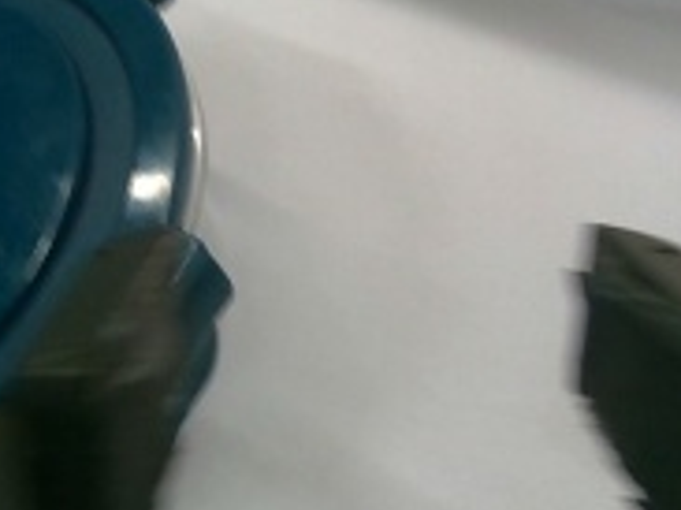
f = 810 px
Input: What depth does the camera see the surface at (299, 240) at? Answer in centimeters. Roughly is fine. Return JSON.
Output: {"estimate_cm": 22}
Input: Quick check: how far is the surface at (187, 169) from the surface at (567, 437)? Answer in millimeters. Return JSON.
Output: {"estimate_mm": 103}
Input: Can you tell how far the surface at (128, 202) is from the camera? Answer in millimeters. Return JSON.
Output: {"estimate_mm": 138}
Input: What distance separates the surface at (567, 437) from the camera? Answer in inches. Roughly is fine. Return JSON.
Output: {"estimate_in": 7}
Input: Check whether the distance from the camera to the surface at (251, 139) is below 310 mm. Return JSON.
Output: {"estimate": true}
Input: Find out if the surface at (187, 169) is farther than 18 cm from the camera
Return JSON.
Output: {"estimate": false}
